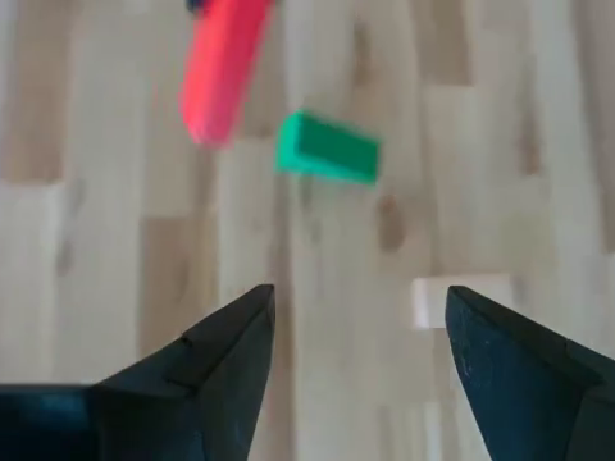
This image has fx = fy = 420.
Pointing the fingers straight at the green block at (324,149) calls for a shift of 1.4 cm left and 1.8 cm up.
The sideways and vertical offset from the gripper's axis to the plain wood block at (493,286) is 9.2 cm right and 6.3 cm down.
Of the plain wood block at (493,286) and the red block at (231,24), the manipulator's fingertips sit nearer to the red block.
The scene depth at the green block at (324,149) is 25.0 cm.
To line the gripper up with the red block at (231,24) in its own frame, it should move 4.4 cm left and 7.5 cm up.
